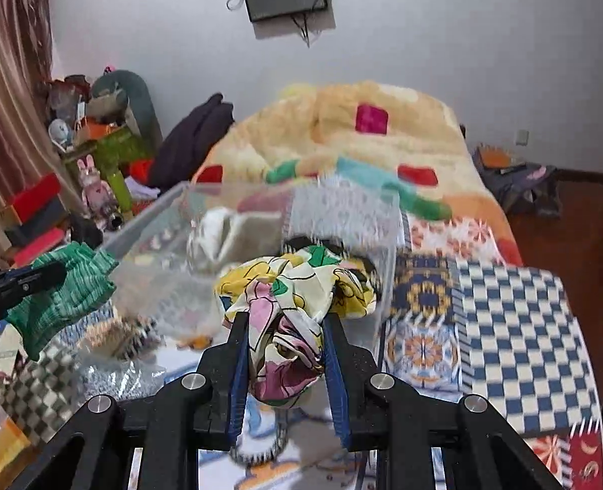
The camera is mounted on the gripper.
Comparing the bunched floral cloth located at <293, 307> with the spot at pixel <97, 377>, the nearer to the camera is the bunched floral cloth located at <293, 307>.
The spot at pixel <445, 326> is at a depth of 238 millimetres.
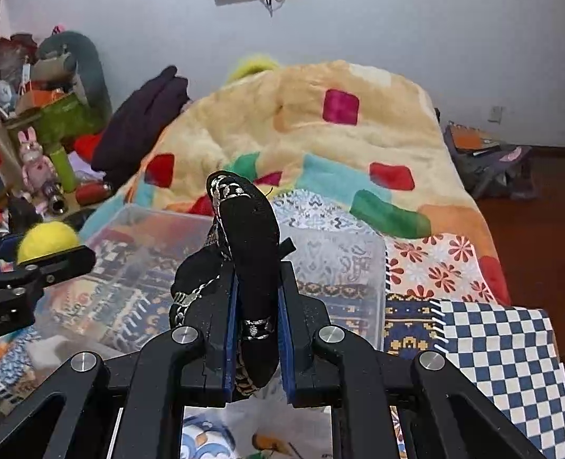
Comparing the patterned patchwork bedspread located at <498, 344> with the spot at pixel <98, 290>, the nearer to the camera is the patterned patchwork bedspread located at <498, 344>.
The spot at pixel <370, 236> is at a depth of 358 millimetres.
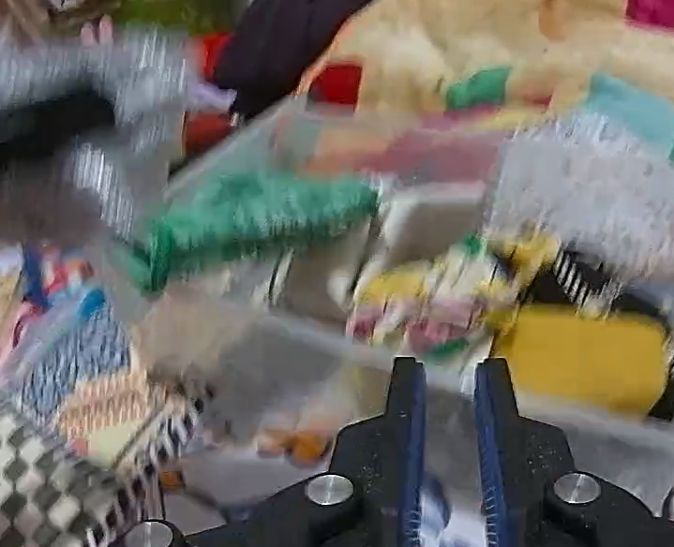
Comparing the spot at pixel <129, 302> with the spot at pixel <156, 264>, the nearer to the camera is the spot at pixel <156, 264>.
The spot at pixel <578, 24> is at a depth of 642 millimetres.
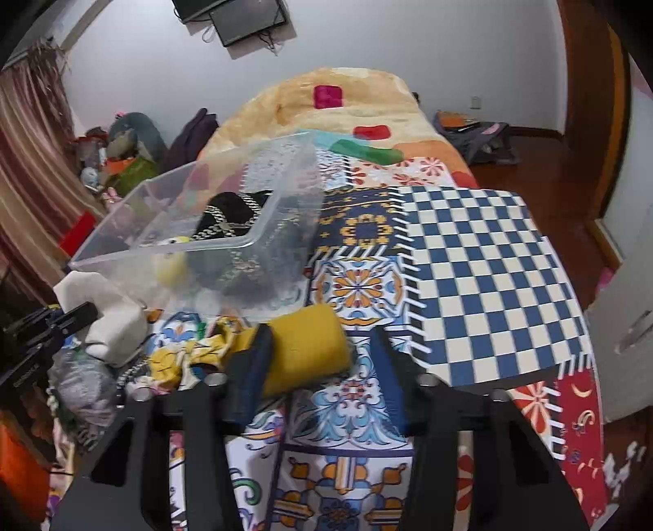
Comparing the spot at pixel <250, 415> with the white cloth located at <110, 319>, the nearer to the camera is the spot at pixel <250, 415>.
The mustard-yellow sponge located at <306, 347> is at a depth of 111 millimetres.
